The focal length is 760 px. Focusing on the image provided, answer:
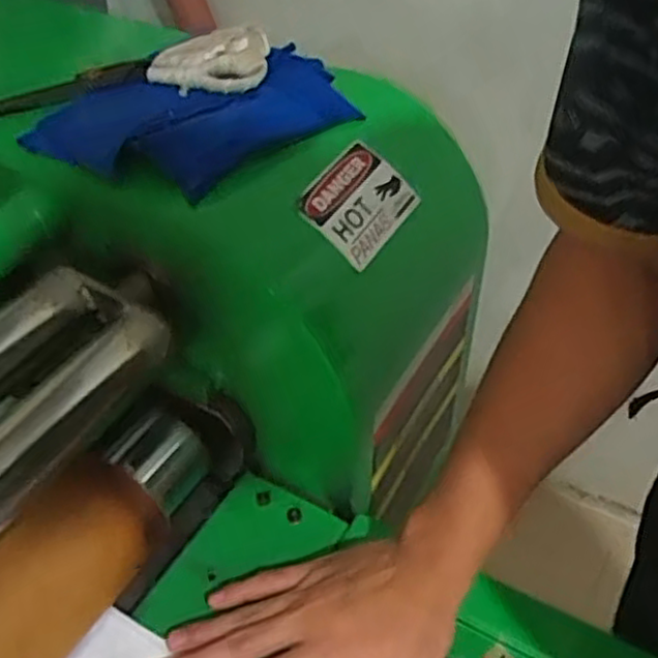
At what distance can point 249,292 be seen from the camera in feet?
1.965

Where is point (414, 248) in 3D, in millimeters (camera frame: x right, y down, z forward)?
(75, -71, 670)

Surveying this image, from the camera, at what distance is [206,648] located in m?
0.502

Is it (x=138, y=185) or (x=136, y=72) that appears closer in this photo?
(x=138, y=185)

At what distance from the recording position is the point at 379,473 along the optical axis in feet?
2.168

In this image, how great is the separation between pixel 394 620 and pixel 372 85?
434 mm

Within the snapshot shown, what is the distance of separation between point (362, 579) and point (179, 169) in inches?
12.18

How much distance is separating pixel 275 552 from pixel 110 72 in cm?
41.6

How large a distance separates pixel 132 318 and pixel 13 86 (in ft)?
1.639

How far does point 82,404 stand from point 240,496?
0.629 ft

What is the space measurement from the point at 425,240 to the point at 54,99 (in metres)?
0.331

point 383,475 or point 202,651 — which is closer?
point 202,651

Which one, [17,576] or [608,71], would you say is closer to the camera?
[608,71]

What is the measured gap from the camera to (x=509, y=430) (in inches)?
18.80

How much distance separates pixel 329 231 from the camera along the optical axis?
0.543 meters

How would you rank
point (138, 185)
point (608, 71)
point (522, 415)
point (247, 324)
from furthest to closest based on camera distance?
point (247, 324) > point (138, 185) > point (522, 415) > point (608, 71)

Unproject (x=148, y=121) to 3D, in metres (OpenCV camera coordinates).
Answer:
(-0.132, -0.152, 0.552)

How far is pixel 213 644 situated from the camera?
502 millimetres

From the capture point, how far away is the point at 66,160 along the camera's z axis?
54.4 cm

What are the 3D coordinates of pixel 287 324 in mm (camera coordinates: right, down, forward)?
(-35, -4, 625)

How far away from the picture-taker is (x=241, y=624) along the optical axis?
508 millimetres

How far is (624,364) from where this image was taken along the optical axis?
0.467m

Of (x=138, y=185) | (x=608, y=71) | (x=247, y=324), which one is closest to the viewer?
(x=608, y=71)
